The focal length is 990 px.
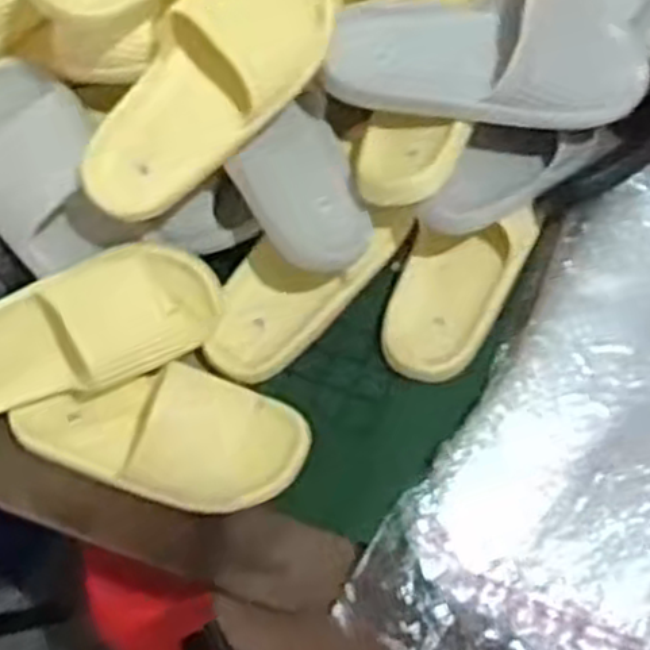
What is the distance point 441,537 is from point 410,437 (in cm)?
9.2

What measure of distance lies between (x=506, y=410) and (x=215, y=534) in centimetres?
24.4

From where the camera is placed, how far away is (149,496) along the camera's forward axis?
0.811m

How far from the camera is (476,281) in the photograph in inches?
33.16

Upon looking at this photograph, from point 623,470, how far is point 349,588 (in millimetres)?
227

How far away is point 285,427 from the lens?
0.804m

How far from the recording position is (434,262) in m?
0.851

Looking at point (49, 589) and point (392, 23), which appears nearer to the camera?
point (392, 23)

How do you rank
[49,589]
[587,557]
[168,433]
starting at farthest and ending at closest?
[49,589] > [168,433] > [587,557]

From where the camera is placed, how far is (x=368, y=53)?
0.785 meters

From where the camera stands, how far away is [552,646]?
2.396 feet

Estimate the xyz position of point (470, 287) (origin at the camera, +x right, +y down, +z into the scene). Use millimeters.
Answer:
(125, -32, 841)

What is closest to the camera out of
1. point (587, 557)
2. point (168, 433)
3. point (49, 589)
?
point (587, 557)

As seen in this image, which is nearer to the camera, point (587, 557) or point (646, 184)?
point (587, 557)

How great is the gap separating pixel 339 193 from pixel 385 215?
0.063m

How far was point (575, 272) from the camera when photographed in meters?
0.846

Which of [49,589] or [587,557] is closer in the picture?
[587,557]

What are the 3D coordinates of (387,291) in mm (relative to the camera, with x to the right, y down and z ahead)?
(55, -30, 866)

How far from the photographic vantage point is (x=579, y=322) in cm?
82.9

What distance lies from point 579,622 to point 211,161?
43.3 cm

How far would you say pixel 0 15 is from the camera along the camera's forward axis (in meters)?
0.807

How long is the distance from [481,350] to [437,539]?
16.2 cm

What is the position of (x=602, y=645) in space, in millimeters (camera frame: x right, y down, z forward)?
(199, 229, 718)
